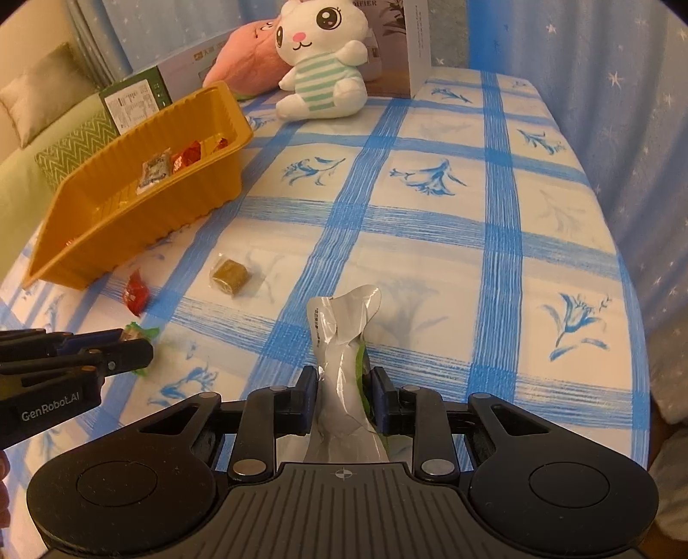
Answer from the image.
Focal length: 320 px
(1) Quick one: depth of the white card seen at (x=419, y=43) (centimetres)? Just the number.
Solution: 33.0
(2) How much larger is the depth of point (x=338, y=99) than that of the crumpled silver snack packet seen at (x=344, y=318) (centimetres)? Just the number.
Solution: 15.2
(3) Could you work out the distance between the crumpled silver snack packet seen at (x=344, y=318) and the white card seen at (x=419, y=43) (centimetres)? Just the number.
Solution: 41.3
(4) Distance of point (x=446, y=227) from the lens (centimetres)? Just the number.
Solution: 22.4
